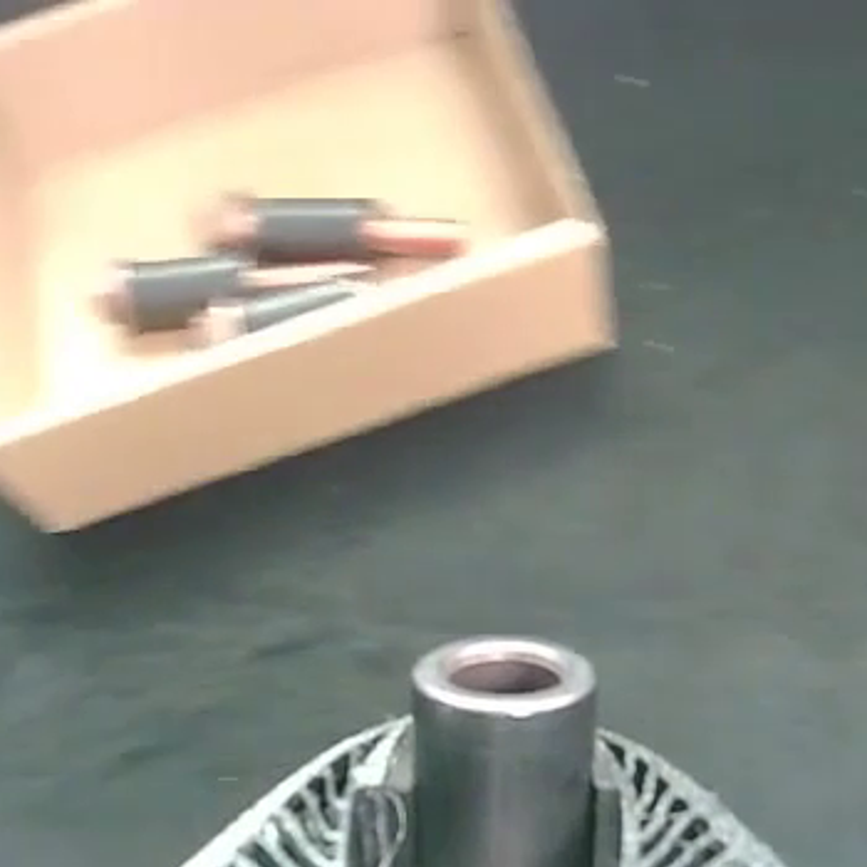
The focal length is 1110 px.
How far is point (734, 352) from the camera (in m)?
0.290
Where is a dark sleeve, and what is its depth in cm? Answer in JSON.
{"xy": [504, 855], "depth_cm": 11.8}
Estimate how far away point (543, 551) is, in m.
0.270
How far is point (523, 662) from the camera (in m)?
0.126
